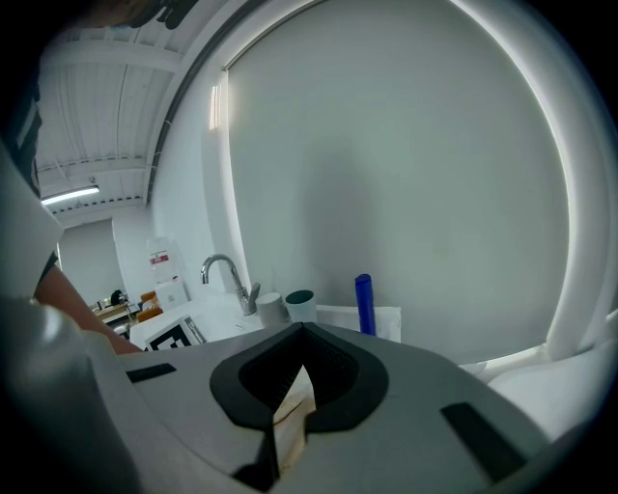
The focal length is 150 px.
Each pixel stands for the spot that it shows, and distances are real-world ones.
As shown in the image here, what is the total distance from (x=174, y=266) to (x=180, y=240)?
40.7 cm

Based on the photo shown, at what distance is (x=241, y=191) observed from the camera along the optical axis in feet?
2.210

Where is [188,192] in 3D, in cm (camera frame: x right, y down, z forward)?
(-72.2, -33.7, 69.6)

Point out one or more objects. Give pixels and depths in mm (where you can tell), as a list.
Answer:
- chrome faucet (247, 301): 485 mm
- tan strip (289, 414)

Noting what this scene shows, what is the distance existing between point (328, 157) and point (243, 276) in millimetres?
702

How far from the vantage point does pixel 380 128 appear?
355mm

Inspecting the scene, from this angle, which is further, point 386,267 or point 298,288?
point 298,288

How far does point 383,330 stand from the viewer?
0.306m

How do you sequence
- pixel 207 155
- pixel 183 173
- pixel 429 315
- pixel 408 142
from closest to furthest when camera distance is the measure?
pixel 408 142 < pixel 429 315 < pixel 207 155 < pixel 183 173

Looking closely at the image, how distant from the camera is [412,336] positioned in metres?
0.423

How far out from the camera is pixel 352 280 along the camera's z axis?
1.638 feet

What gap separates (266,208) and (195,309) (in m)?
0.612

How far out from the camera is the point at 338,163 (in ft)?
1.453

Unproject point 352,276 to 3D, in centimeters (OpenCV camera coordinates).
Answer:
(15.5, 9.9, 49.6)

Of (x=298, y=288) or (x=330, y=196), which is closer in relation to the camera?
(x=330, y=196)

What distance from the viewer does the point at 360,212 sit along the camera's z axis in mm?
445

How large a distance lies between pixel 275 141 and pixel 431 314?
2.928ft

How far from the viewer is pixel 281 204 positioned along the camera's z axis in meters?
0.577
